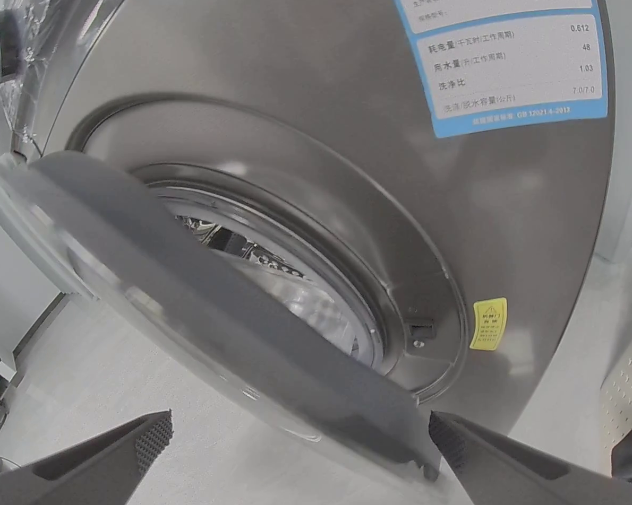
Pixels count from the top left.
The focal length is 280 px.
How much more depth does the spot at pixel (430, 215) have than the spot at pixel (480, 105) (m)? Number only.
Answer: 0.037
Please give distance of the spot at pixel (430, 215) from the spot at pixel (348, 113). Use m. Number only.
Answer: 0.055
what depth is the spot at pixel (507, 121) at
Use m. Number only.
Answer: 0.080
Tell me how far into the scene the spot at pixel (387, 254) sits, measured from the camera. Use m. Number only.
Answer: 0.145
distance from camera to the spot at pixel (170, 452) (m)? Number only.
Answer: 0.647
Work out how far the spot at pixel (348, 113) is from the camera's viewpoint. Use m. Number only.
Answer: 0.098
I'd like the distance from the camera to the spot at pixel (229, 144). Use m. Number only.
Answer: 0.128
